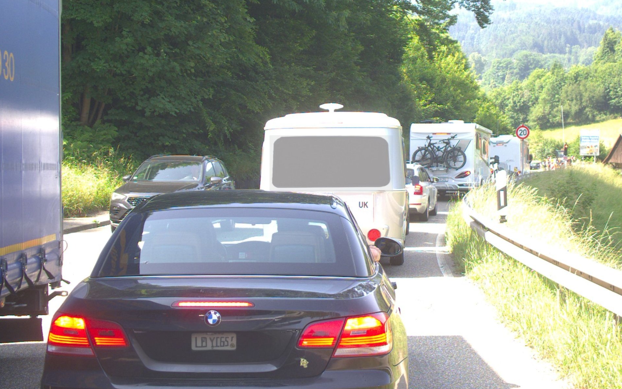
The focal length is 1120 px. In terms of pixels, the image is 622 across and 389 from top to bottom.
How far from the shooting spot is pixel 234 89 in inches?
1491

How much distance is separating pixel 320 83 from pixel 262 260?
120ft

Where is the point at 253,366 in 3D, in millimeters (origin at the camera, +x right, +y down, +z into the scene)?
(-242, 719, 4699)

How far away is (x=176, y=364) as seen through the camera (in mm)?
4689

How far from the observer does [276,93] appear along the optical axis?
42506 millimetres

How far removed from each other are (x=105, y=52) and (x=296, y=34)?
12.0 metres

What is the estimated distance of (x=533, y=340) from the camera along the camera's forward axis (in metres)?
9.31

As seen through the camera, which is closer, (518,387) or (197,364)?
(197,364)

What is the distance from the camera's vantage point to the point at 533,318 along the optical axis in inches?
375

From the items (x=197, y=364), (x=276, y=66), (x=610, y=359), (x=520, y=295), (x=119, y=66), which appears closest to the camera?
(x=197, y=364)

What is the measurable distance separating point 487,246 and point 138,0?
19.4 m

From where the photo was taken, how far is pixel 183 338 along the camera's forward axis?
4.72 meters

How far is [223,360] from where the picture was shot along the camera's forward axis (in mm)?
4760

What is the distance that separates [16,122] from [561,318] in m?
4.44

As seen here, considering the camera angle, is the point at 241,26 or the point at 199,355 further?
the point at 241,26

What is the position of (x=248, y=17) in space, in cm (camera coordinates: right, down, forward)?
(-209, -589, 3757)

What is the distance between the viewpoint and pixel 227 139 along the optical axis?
3899cm

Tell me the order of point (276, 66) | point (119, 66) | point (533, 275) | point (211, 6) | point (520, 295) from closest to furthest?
point (520, 295) → point (533, 275) → point (119, 66) → point (211, 6) → point (276, 66)

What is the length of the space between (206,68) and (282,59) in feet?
24.2

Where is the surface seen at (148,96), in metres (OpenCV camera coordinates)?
(-5.03, -3.03, 34.69)

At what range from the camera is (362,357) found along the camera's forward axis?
4.75m

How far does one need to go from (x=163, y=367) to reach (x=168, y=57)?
97.0ft

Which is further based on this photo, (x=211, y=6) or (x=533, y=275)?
(x=211, y=6)
